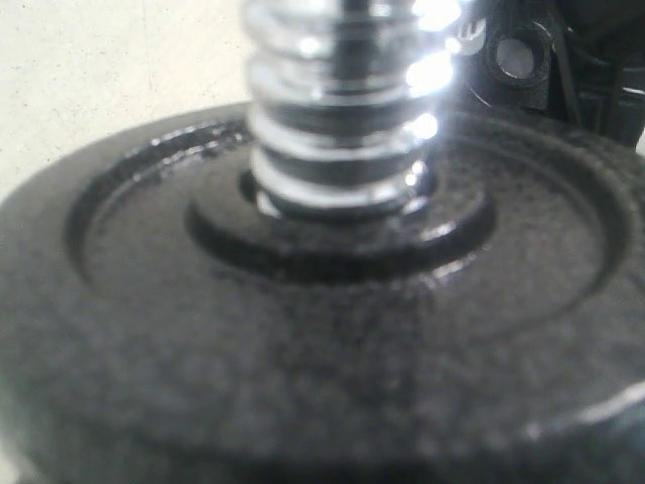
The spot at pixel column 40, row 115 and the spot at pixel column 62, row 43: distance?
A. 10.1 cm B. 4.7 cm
B. 4.7 cm
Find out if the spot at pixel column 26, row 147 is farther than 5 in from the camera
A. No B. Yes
B. Yes
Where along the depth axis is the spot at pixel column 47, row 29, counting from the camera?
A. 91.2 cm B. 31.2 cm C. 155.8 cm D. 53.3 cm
B. 31.2 cm
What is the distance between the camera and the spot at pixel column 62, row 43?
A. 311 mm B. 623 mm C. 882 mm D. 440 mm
A. 311 mm
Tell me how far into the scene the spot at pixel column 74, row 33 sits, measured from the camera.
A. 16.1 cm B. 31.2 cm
B. 31.2 cm
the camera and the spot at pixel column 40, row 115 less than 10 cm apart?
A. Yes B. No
B. No
